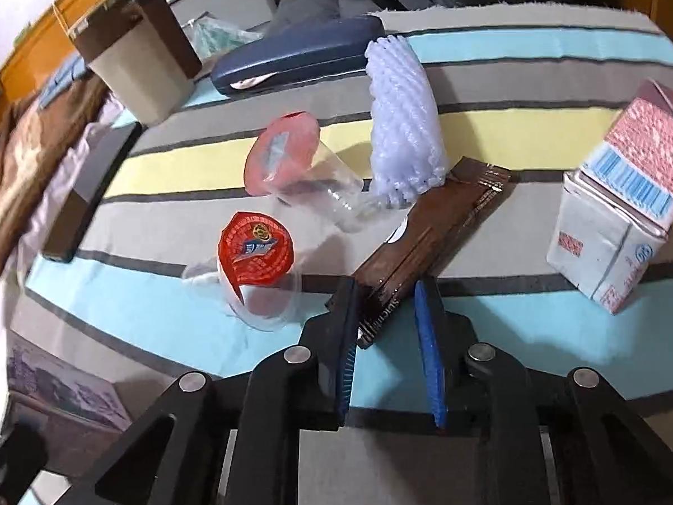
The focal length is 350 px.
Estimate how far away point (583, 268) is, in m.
0.101
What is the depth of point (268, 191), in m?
0.157
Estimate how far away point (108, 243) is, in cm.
19.3
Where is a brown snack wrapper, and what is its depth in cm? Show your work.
Position in the image: (445, 214)
Edge pixels: (399, 228), (442, 265)
Size in pixels = sqrt((442 - 399)^2 + (265 - 228)^2) = 57 px
Physical size: about 2.3 cm
Depth = focal length * physical size / size in pixels = 350 * 2.3 / 57 = 14.1 cm
